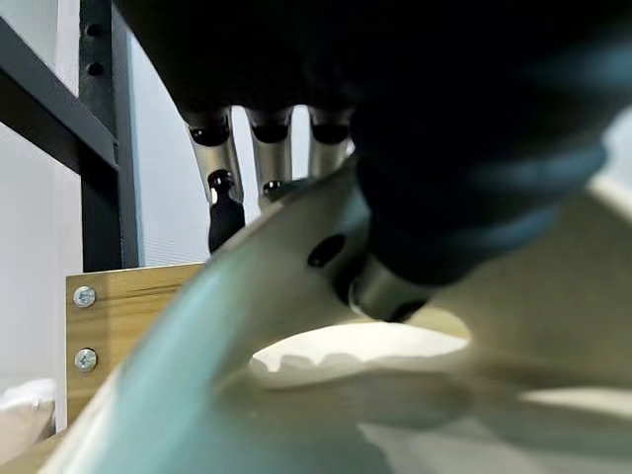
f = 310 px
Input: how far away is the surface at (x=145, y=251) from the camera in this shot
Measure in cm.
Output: Roughly 16.0 centimetres from the viewpoint.
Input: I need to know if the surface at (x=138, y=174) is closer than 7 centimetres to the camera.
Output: Nope.
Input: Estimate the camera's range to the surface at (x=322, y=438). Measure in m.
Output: It's about 0.088 metres away.
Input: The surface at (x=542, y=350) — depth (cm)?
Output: Somewhere near 11.0 centimetres.
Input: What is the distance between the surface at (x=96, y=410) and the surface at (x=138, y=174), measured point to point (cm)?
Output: Roughly 13.1 centimetres in a straight line.
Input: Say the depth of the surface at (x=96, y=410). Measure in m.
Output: I'd estimate 0.075 metres.
